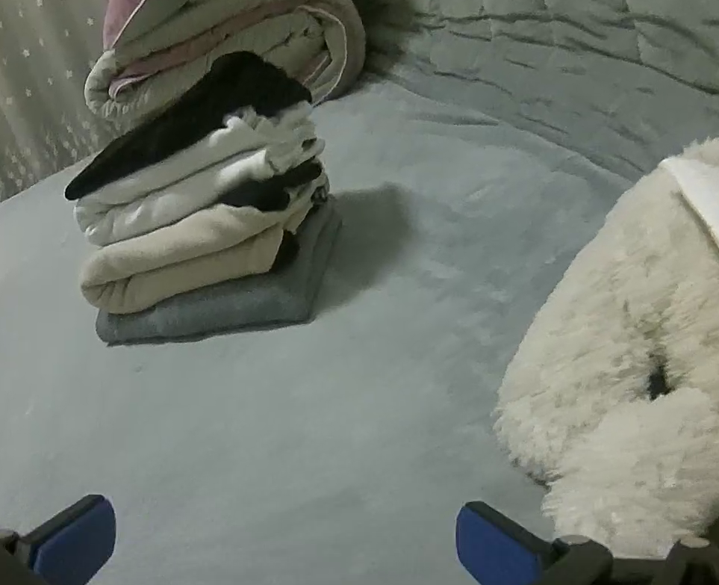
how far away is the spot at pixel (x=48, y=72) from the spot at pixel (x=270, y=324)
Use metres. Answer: Roughly 2.258 metres.
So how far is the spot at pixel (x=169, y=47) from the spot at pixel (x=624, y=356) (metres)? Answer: It's about 0.920 metres.
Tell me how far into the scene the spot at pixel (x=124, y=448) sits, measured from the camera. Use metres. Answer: That's 0.332 metres.
